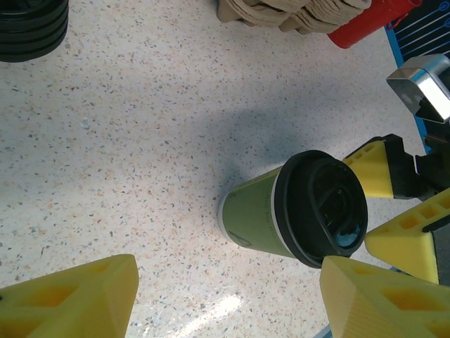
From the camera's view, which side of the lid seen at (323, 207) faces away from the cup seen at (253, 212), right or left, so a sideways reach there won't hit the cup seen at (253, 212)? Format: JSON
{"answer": "right"}
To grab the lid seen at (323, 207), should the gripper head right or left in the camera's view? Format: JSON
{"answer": "right"}
